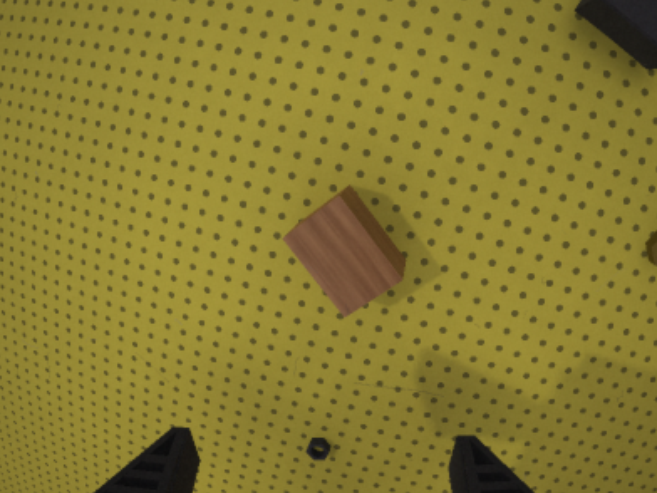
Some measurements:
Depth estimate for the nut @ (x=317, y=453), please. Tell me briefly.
Roughly 22.1 cm.

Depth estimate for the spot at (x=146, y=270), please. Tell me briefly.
Roughly 21.3 cm.

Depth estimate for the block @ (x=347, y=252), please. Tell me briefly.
Roughly 17.0 cm.

